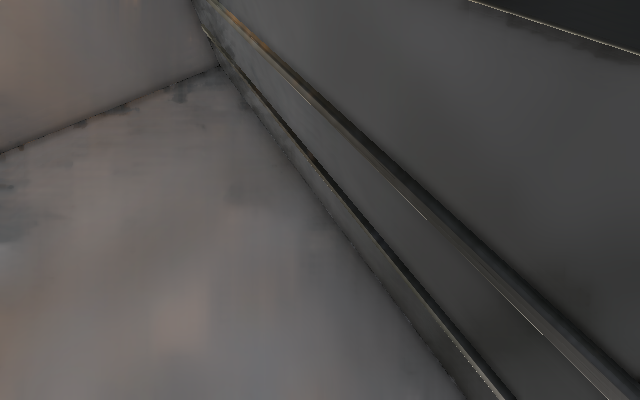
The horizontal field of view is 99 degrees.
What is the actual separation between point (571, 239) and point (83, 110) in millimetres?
739

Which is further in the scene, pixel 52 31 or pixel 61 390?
pixel 52 31

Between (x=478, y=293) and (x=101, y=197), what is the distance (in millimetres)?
502

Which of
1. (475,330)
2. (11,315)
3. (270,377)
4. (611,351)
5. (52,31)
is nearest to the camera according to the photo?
(611,351)

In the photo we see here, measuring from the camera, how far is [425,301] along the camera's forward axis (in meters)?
0.187

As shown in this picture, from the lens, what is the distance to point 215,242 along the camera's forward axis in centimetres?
34.5

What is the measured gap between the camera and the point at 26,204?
1.419 feet

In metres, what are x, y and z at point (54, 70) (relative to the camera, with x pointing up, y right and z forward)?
(0.229, -0.469, 0.485)

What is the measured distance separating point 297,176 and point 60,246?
33.6 centimetres

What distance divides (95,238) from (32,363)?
0.147 m

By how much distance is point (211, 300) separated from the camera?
0.302 m

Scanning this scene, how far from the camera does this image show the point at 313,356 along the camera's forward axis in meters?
0.257

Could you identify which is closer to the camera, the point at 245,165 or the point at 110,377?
the point at 110,377

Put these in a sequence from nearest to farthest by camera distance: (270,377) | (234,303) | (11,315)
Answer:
(270,377)
(234,303)
(11,315)

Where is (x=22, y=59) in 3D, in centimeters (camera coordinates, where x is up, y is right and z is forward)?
(23.3, -49.4, 45.7)

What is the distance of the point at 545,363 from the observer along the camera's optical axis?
114 millimetres

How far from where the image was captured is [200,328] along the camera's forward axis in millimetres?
286

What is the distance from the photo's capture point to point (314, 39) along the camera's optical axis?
156mm

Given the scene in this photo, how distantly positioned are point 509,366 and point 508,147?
0.124 meters

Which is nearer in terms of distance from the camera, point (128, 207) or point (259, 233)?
point (259, 233)

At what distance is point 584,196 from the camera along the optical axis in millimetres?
69

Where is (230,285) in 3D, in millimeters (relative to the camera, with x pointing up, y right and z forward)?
(-96, -101, 309)

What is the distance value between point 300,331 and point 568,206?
0.822 ft
